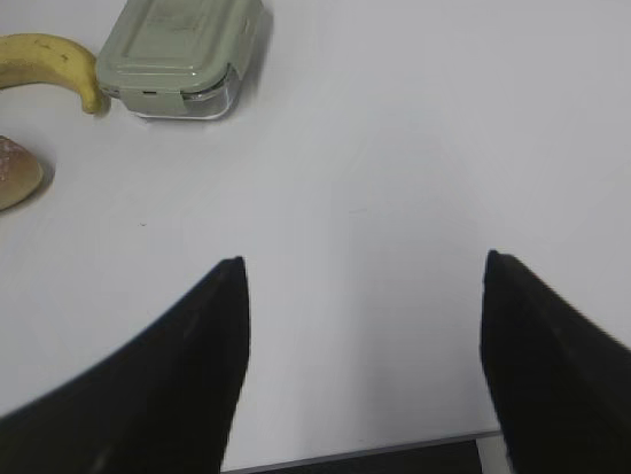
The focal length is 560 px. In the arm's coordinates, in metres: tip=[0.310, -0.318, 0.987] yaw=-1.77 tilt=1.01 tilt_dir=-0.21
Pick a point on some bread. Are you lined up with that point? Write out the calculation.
Bread: at (21, 173)
Spot straight below the gripper: (351, 447)
Gap right in the image ≈ -0.227 m
Gap up in the image ≈ 0.174 m
Image right, in the arm's axes = (cos(yaw), sin(yaw)) = (cos(-1.77), sin(-1.77)) = (-0.198, -0.980)
Image up, in the arm's axes = (-sin(yaw), cos(yaw)) = (0.980, -0.198)
Move = gap right × image right + gap up × image up = -0.227 × (-0.198, -0.980) + 0.174 × (0.980, -0.198) = (0.215, 0.188) m
Goal = tip + move = (0.310, -0.318) + (0.215, 0.188) = (0.525, -0.130) m
Length of the move = √(0.215² + 0.188²) = 0.286 m
Lined up (within 0.02 m)? 0.286 ≥ 0.02, so no
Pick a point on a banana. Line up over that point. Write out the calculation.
Banana: at (31, 56)
Spot straight below the gripper: (351, 447)
Gap right in the image ≈ -0.253 m
Gap up in the image ≈ 0.284 m
Image right, in the arm's axes = (cos(yaw), sin(yaw)) = (cos(-1.77), sin(-1.77)) = (-0.198, -0.980)
Image up, in the arm's axes = (-sin(yaw), cos(yaw)) = (0.980, -0.198)
Move = gap right × image right + gap up × image up = -0.253 × (-0.198, -0.980) + 0.284 × (0.980, -0.198) = (0.328, 0.192) m
Goal = tip + move = (0.310, -0.318) + (0.328, 0.192) = (0.638, -0.126) m
Length of the move = √(0.328² + 0.192²) = 0.380 m
Lined up to begin with (within 0.02 m)? 0.380 ≥ 0.02, so no
